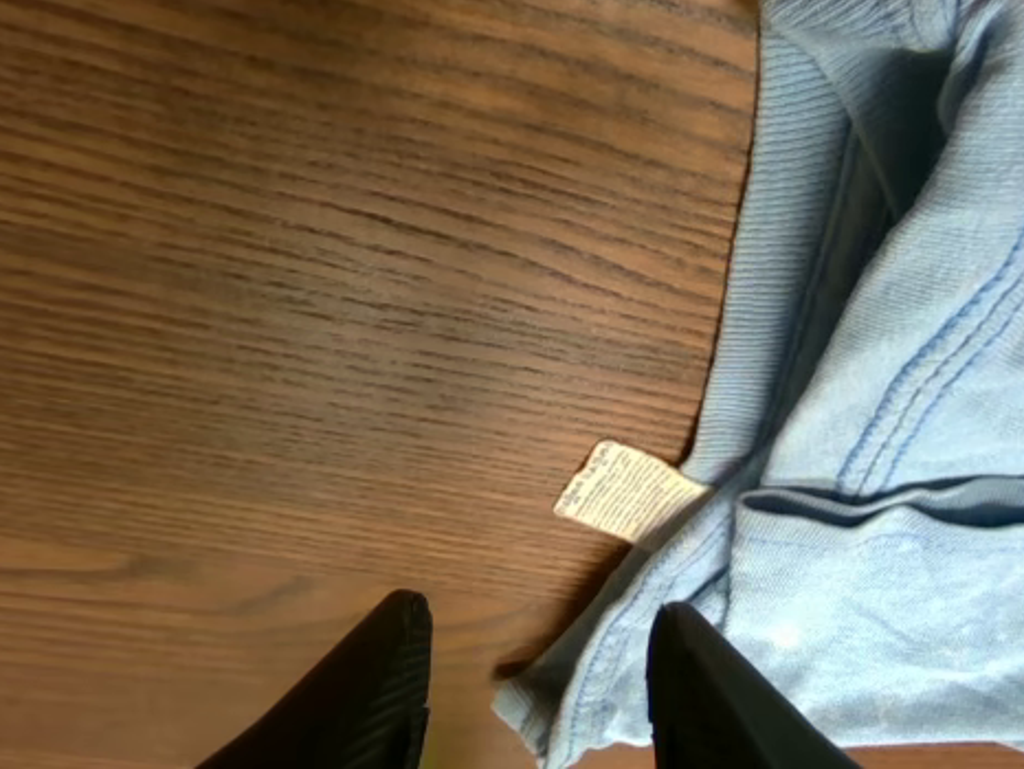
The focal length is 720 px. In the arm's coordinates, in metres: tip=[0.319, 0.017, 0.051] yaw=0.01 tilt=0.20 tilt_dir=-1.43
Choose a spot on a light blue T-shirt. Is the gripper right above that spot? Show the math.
Light blue T-shirt: pixel (961, 548)
Where the gripper would land: (534, 361)
Error right in the image: about 0.096 m
Error up in the image: about -0.043 m
Image right, in the arm's axes = (cos(yaw), sin(yaw)) = (cos(0.01), sin(0.01)) = (1.000, 0.010)
Image up, in the arm's axes = (-sin(yaw), cos(yaw)) = (-0.010, 1.000)
Move = error right * image right + error up * image up = 0.096 * (1.000, 0.010) + (-0.043) * (-0.010, 1.000) = (0.096, -0.042) m
New position = tip + move = (0.319, 0.017) + (0.096, -0.042) = (0.415, -0.025) m
Distance to move = sqrt(0.096^2 + (-0.042)^2) = 0.105 m
Lined up (within 0.02 m)? 0.105 >= 0.02, so no
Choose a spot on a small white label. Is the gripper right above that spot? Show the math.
Small white label: pixel (627, 491)
Where the gripper would land: (534, 361)
Error right in the image: about 0.022 m
Error up in the image: about -0.038 m
Image right, in the arm's axes = (cos(yaw), sin(yaw)) = (cos(0.01), sin(0.01)) = (1.000, 0.010)
Image up, in the arm's axes = (-sin(yaw), cos(yaw)) = (-0.010, 1.000)
Move = error right * image right + error up * image up = 0.022 * (1.000, 0.010) + (-0.038) * (-0.010, 1.000) = (0.022, -0.038) m
New position = tip + move = (0.319, 0.017) + (0.022, -0.038) = (0.341, -0.021) m
Distance to move = sqrt(0.022^2 + (-0.038)^2) = 0.044 m
Lined up (within 0.02 m)? 0.044 >= 0.02, so no
